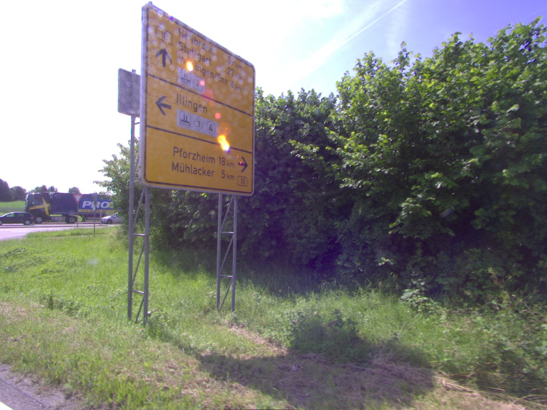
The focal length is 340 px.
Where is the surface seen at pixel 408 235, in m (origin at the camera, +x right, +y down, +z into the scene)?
(2.73, 0.60, 6.89)

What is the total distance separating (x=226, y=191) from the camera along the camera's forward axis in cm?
601

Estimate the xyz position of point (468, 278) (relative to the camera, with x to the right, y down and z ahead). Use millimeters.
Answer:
(3319, 1204, 5813)

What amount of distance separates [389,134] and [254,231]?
3829 mm

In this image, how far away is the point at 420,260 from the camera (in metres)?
6.70

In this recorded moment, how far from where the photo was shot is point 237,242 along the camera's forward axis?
33.8 ft

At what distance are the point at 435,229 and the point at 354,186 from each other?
71.2 inches

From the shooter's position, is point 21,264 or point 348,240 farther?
point 21,264

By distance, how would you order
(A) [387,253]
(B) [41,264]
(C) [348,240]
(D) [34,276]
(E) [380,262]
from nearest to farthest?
(E) [380,262] < (A) [387,253] < (C) [348,240] < (D) [34,276] < (B) [41,264]

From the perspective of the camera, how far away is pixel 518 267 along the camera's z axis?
554cm

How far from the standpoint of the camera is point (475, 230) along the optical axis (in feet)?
24.6

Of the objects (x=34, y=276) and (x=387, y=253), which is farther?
(x=34, y=276)

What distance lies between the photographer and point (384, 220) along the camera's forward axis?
7354mm

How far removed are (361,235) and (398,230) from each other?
0.78m

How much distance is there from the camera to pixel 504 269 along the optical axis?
5.28m

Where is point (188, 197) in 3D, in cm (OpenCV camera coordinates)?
(-243, -19, 957)

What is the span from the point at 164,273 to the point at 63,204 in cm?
4354

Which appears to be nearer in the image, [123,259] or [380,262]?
[380,262]

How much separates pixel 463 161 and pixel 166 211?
29.4ft

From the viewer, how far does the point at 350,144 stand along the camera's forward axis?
7.99 meters

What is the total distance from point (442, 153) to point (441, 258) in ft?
6.78

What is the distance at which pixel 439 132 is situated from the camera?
5.89 meters

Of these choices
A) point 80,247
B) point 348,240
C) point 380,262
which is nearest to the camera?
point 380,262
